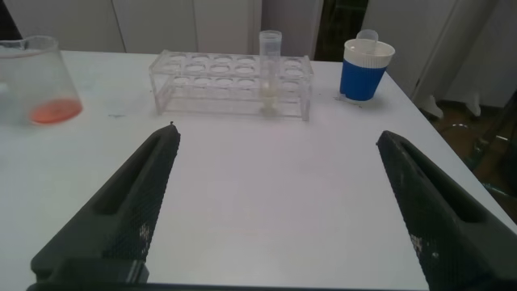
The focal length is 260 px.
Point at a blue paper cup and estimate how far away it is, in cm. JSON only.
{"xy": [368, 53], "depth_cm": 40.5}
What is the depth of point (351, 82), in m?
0.44
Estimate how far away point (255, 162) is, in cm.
33.8
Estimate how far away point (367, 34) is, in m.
0.41
